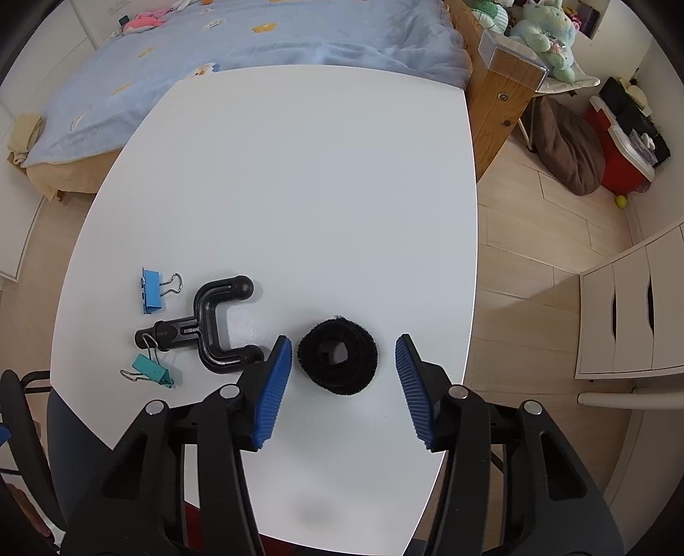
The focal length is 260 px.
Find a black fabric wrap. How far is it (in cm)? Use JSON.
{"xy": [347, 377], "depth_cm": 11.5}
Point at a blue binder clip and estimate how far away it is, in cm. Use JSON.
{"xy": [150, 371], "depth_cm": 11.6}
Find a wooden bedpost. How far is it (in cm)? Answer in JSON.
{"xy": [499, 91], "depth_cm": 18.5}
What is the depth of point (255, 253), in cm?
14.6
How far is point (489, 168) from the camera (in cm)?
73.3
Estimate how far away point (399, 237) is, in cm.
14.7
